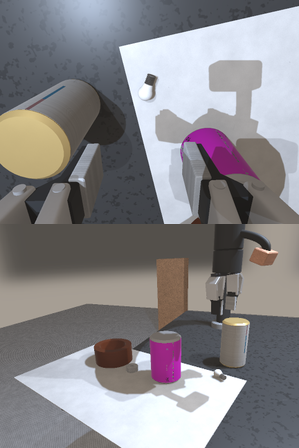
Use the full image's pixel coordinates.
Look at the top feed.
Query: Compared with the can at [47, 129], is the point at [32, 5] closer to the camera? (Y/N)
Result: N.
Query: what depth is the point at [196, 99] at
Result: 0.275 metres.
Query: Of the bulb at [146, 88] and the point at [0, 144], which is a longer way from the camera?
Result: The bulb at [146, 88].
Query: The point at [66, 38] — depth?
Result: 0.247 metres.
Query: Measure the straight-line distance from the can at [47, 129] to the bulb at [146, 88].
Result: 0.129 metres.
